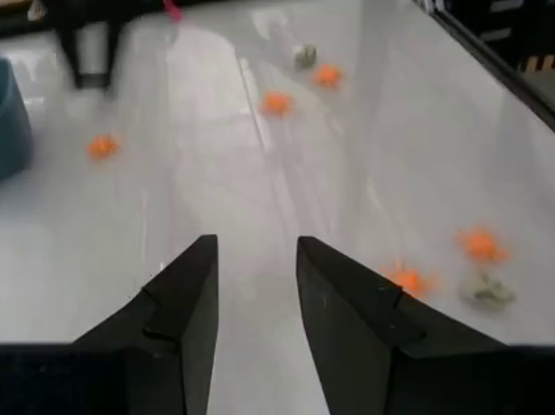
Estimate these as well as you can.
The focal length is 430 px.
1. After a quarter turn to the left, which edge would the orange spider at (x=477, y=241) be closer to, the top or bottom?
Top.
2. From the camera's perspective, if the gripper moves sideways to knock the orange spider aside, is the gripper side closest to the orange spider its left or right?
Right.
